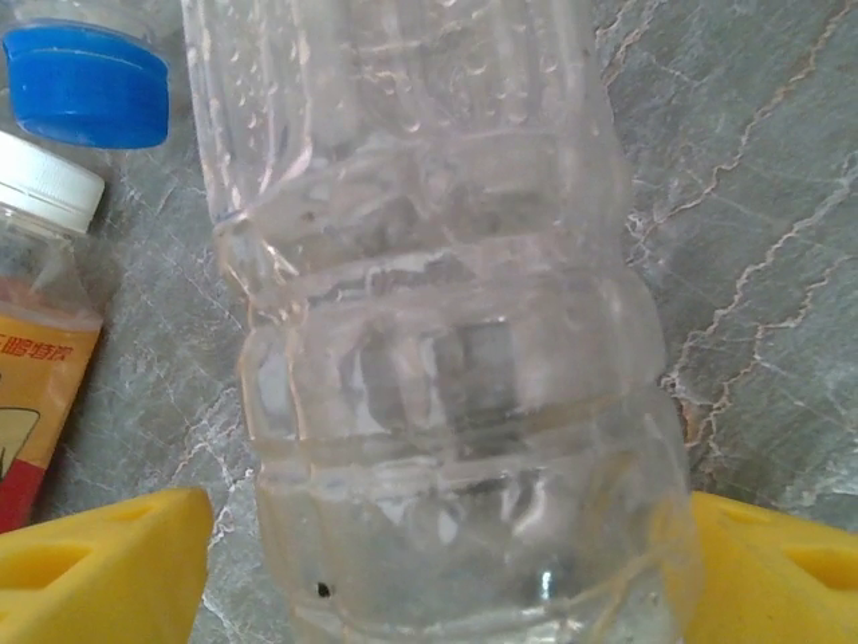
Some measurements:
Does the white cap @ (43, 184) have to be shifted right or left in the frame to come in line with the gripper?
[A] right
[B] left
Answer: [A]
To get the white cap @ (43, 184) onto the label, is the required image direction down or up?
[A] up
[B] down
Answer: [B]
Does the label have to shift right or left so it's in the horizontal middle of the photo?
[A] left
[B] right
Answer: [B]
So if the arm pushes the gripper 60 millimetres forward, do the fingertips end up past the label or not?
[A] Yes
[B] No
Answer: [A]
